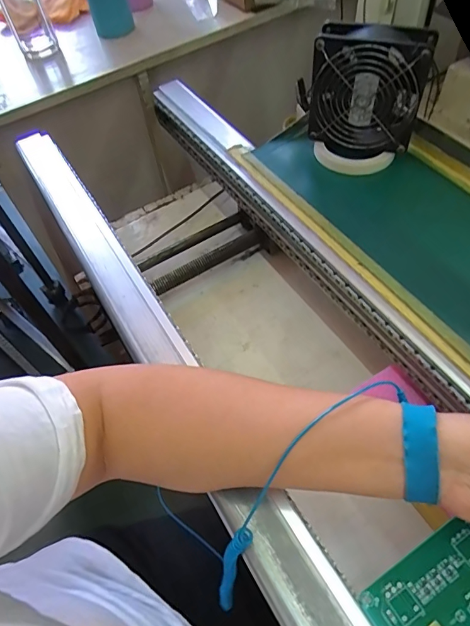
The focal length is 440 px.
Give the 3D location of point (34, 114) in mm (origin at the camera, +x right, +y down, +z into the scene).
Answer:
(-292, -288, 633)

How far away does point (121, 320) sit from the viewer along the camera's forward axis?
0.421 m

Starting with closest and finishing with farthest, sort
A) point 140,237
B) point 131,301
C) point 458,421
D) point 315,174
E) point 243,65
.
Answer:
point 458,421, point 131,301, point 315,174, point 140,237, point 243,65

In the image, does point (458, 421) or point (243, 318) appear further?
point (243, 318)

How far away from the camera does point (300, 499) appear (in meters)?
0.423

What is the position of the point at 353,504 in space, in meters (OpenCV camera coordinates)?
(0.113, 0.183, 0.415)

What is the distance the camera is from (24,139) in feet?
1.992

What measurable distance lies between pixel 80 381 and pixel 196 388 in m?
0.089

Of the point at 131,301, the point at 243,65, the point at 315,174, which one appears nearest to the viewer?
the point at 131,301

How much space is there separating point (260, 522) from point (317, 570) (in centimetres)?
4.8

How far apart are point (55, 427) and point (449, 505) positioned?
243mm

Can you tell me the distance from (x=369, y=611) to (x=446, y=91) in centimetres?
86.5

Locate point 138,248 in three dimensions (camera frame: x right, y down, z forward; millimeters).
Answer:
(-137, -92, 619)

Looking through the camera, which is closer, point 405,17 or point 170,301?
point 170,301

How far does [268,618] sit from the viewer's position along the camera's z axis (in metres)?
0.477

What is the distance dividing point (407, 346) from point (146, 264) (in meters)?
0.339

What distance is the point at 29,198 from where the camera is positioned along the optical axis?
2.607ft

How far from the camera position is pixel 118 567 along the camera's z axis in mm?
432

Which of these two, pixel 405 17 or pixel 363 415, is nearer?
pixel 363 415

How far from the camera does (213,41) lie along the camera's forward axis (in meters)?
0.803

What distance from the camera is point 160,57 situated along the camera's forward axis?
2.464 ft

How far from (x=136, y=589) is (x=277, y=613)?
0.613 feet

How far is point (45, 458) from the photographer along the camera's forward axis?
253mm
